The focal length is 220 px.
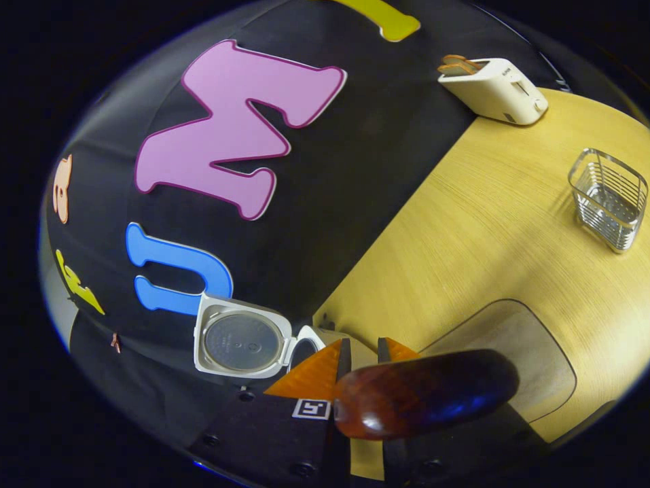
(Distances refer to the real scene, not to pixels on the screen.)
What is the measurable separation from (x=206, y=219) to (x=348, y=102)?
0.365 m

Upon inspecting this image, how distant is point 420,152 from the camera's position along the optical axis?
0.427 meters

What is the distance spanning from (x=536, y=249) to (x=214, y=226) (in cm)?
56.3

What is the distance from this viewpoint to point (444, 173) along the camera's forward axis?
0.450 metres

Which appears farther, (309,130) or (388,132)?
(388,132)

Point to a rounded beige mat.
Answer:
(532,353)

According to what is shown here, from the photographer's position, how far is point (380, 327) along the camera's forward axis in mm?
473

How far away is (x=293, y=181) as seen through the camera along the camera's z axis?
1.300ft

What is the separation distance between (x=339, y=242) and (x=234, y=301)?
0.963ft

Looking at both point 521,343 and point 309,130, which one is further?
point 309,130

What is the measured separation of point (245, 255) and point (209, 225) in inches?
4.57

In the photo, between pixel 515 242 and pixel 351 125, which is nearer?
pixel 515 242

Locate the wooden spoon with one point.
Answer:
(423,400)

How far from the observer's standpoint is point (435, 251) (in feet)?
1.342

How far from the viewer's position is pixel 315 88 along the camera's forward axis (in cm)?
28.1

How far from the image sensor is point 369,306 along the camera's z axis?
54.1 centimetres

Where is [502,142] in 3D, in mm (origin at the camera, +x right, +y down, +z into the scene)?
(364, -256, 300)

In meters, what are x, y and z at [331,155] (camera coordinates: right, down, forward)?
(0.007, -0.190, 0.386)

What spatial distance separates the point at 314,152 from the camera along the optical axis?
371 mm
